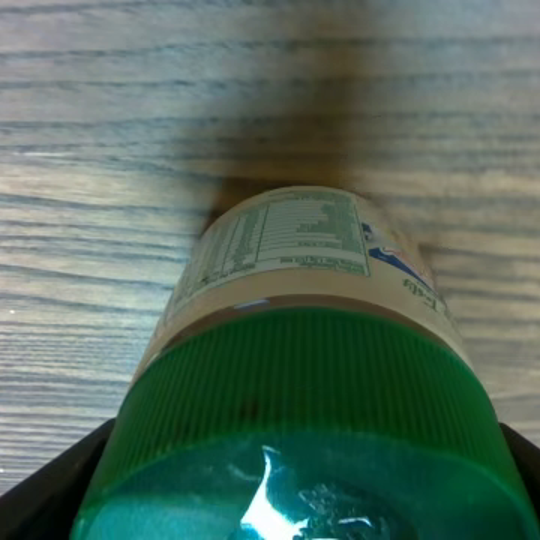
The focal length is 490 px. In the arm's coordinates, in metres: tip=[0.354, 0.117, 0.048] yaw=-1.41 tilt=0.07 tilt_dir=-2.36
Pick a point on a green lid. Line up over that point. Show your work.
Green lid: at (306, 426)
Going straight down, the gripper lands at: (307, 301)
Error right in the picture ≈ -0.002 m
Error up in the picture ≈ 0.028 m (measured in the arm's xy plane; from this camera angle, the point appears below the landing spot)
Picture right, in the arm's axes = (cos(yaw), sin(yaw)) = (cos(-1.41), sin(-1.41)) = (0.160, -0.987)
Picture up, in the arm's axes = (-sin(yaw), cos(yaw)) = (0.987, 0.160)
Move = error right × picture right + error up × picture up = -0.002 × (0.160, -0.987) + 0.028 × (0.987, 0.160) = (0.027, 0.006) m
Target = tip + move = (0.354, 0.117) + (0.027, 0.006) = (0.381, 0.123) m
Length of the move = √(0.027² + 0.006²) = 0.028 m
Lined up to begin with (within 0.02 m)? 0.028 ≥ 0.02, so no
